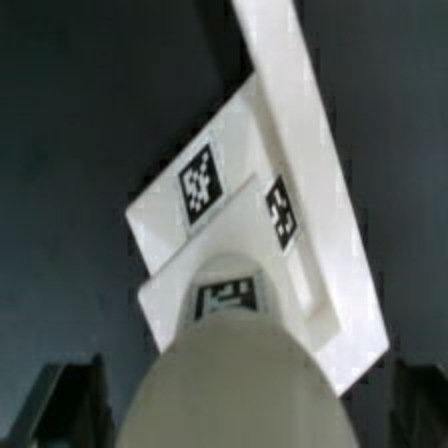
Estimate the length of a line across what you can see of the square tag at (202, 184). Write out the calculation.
True size ≈ 2.4 cm
Edges: (179, 189), (223, 181)
Size in the image = √((223 − 179)² + (189 − 181)²) = 45 px
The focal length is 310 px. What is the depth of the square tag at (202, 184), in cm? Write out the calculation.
Distance = focal length × true size / size in the image = 310 × 2.4 / 45 = 16.5 cm
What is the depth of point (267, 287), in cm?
11.1
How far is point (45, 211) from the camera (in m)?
0.186
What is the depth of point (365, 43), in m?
0.177
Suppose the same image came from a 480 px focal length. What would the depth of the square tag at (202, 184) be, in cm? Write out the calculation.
Distance = focal length × true size / size in the image = 480 × 2.4 / 45 = 25.6 cm
